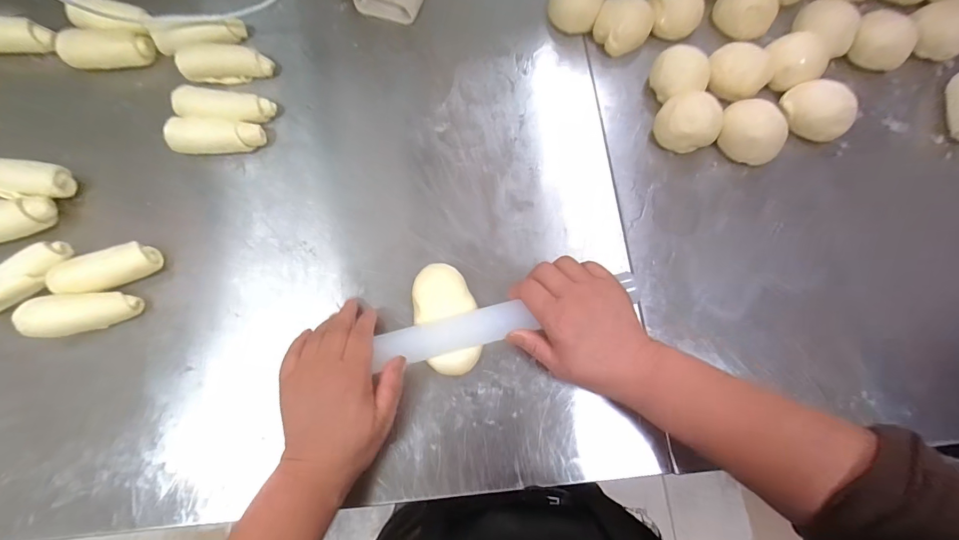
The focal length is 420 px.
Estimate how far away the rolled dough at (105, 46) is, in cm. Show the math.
Opposite edges: (55, 47), (156, 52)
Real size: about 11.6 cm
Apparent size = sqrt((156 - 55)^2 + (52 - 47)^2) = 101 px
Distance = focal length * real size / apparent size = 420 * 11.6 / 101 = 48.2 cm
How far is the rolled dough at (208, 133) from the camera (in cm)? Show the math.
Opposite edges: (162, 134), (267, 139)
Real size: about 11.3 cm
Apparent size = sqrt((267 - 162)^2 + (139 - 134)^2) = 105 px
Distance = focal length * real size / apparent size = 420 * 11.3 / 105 = 45.2 cm
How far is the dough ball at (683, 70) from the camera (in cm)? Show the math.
Opposite edges: (648, 80), (709, 61)
Real size: about 7.1 cm
Apparent size = sqrt((709 - 648)^2 + (80 - 61)^2) = 64 px
Distance = focal length * real size / apparent size = 420 * 7.1 / 64 = 46.6 cm
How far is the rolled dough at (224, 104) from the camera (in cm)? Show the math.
Opposite edges: (170, 99), (277, 113)
Real size: about 11.8 cm
Apparent size = sqrt((277 - 170)^2 + (113 - 99)^2) = 108 px
Distance = focal length * real size / apparent size = 420 * 11.8 / 108 = 45.9 cm
